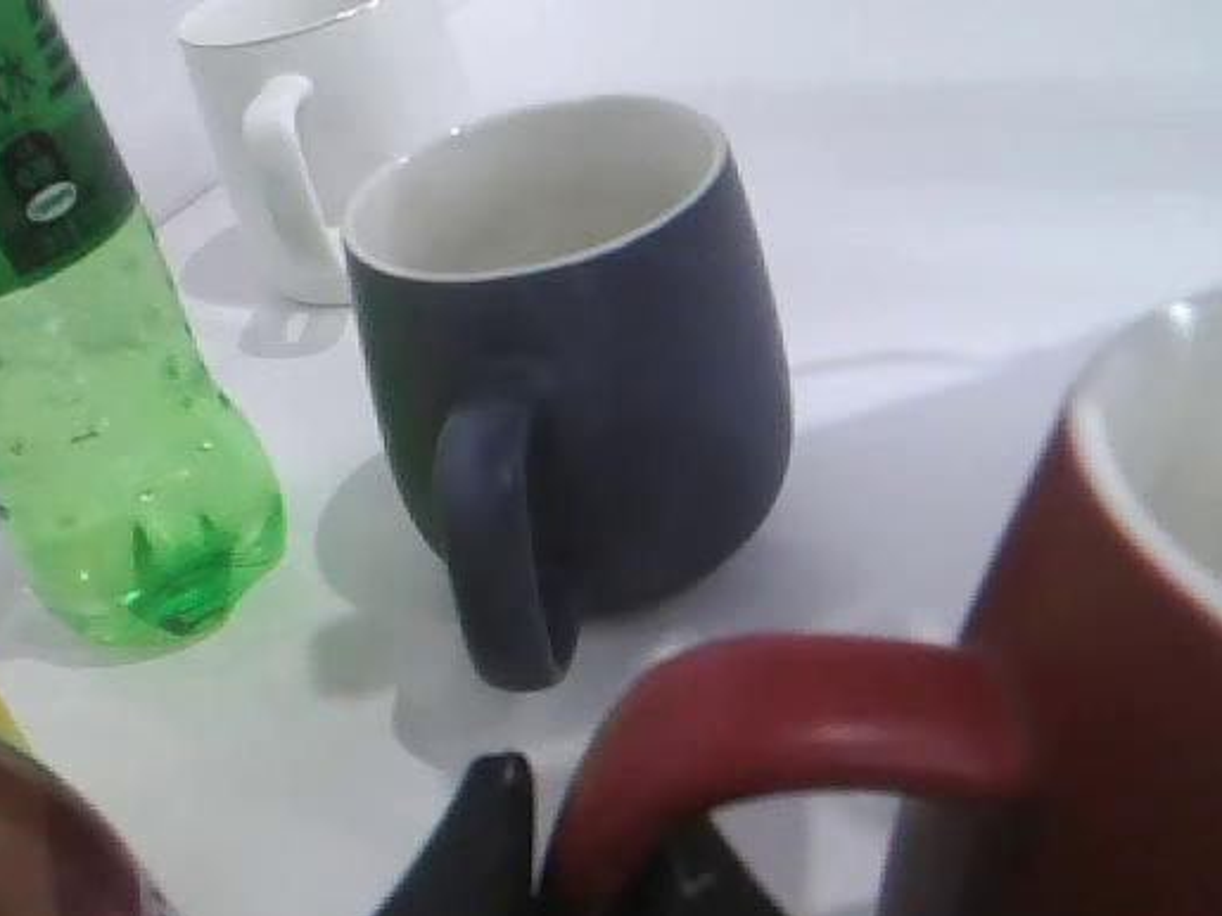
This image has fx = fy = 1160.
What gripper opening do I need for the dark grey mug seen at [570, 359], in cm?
Around 8.5 cm
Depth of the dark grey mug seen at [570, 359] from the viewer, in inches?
Around 8.1 in
